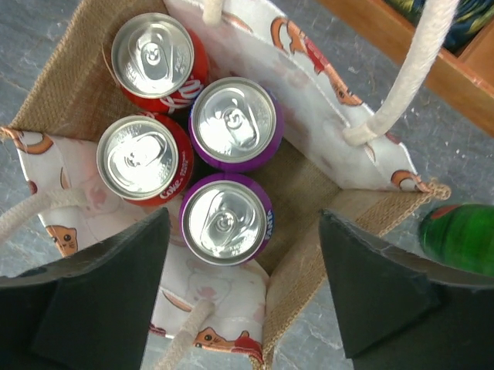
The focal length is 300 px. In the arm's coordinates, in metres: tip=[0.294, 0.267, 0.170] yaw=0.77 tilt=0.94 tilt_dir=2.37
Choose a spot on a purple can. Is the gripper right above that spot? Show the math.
Purple can: at (227, 216)
Spot straight below the gripper: (246, 215)
Error right in the image ~ -0.012 m
Error up in the image ~ -0.001 m
Image right, in the arm's axes = (cos(yaw), sin(yaw)) = (cos(0.77), sin(0.77)) = (0.718, 0.696)
Image up, in the arm's axes = (-sin(yaw), cos(yaw)) = (-0.696, 0.718)
Move = error right * image right + error up * image up = -0.012 * (0.718, 0.696) + (-0.001) * (-0.696, 0.718) = (-0.008, -0.009) m
Goal = tip + move = (0.294, 0.267) + (-0.008, -0.009) = (0.286, 0.258) m
Length of the move = sqrt((-0.008)**2 + (-0.009)**2) = 0.012 m
Lined up (within 0.02 m)? 0.012 < 0.02, so yes
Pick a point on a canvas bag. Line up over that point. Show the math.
Canvas bag: at (74, 100)
Spot straight below the gripper: (246, 215)
Error right in the image ~ -0.107 m
Error up in the image ~ 0.072 m
Image right, in the arm's axes = (cos(yaw), sin(yaw)) = (cos(0.77), sin(0.77)) = (0.718, 0.696)
Image up, in the arm's axes = (-sin(yaw), cos(yaw)) = (-0.696, 0.718)
Move = error right * image right + error up * image up = -0.107 * (0.718, 0.696) + 0.072 * (-0.696, 0.718) = (-0.127, -0.023) m
Goal = tip + move = (0.294, 0.267) + (-0.127, -0.023) = (0.167, 0.244) m
Length of the move = sqrt((-0.127)**2 + (-0.023)**2) = 0.129 m
Lined up before moving (within 0.02 m)? 0.129 >= 0.02, so no
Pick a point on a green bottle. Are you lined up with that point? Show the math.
Green bottle: at (455, 233)
Spot straight below the gripper: (246, 215)
Error right in the image ~ 0.167 m
Error up in the image ~ -0.017 m
Image right, in the arm's axes = (cos(yaw), sin(yaw)) = (cos(0.77), sin(0.77)) = (0.718, 0.696)
Image up, in the arm's axes = (-sin(yaw), cos(yaw)) = (-0.696, 0.718)
Move = error right * image right + error up * image up = 0.167 * (0.718, 0.696) + (-0.017) * (-0.696, 0.718) = (0.132, 0.104) m
Goal = tip + move = (0.294, 0.267) + (0.132, 0.104) = (0.426, 0.371) m
Length of the move = sqrt(0.132**2 + 0.104**2) = 0.168 m
Lined up (within 0.02 m)? 0.168 >= 0.02, so no
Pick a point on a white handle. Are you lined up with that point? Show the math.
White handle: at (436, 19)
Spot straight below the gripper: (246, 215)
Error right in the image ~ 0.064 m
Error up in the image ~ 0.067 m
Image right, in the arm's axes = (cos(yaw), sin(yaw)) = (cos(0.77), sin(0.77)) = (0.718, 0.696)
Image up, in the arm's axes = (-sin(yaw), cos(yaw)) = (-0.696, 0.718)
Move = error right * image right + error up * image up = 0.064 * (0.718, 0.696) + 0.067 * (-0.696, 0.718) = (-0.001, 0.093) m
Goal = tip + move = (0.294, 0.267) + (-0.001, 0.093) = (0.293, 0.360) m
Length of the move = sqrt((-0.001)**2 + 0.093**2) = 0.093 m
Lined up (within 0.02 m)? 0.093 >= 0.02, so no
